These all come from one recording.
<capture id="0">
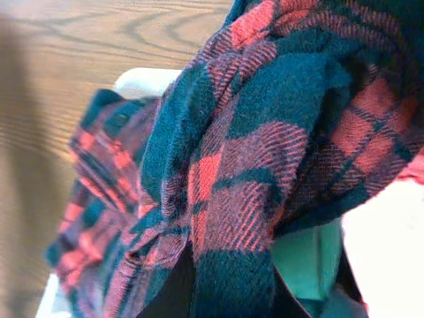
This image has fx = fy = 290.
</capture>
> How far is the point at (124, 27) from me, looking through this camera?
Around 518 millimetres.
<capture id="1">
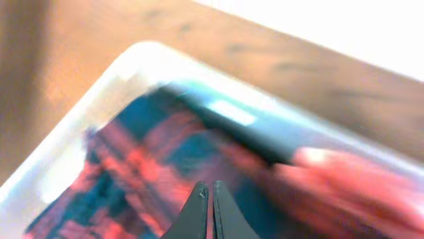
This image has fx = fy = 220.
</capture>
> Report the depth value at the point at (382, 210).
Around 180 millimetres.
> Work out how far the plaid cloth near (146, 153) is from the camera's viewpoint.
Around 186 millimetres.
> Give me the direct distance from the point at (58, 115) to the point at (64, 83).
Around 64 millimetres.
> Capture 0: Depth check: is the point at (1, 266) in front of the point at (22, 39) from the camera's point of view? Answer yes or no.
Yes.
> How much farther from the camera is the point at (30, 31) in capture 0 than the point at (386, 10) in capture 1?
294 millimetres.
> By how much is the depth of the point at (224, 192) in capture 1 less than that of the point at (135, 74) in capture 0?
217 millimetres.
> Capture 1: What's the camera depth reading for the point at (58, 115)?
Around 363 millimetres.
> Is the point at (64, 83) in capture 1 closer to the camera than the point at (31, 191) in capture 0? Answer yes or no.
Yes.
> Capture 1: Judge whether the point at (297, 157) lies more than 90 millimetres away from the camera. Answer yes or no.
Yes.
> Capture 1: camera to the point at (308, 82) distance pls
Around 374 millimetres.
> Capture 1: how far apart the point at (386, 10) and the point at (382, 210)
Around 294 millimetres.
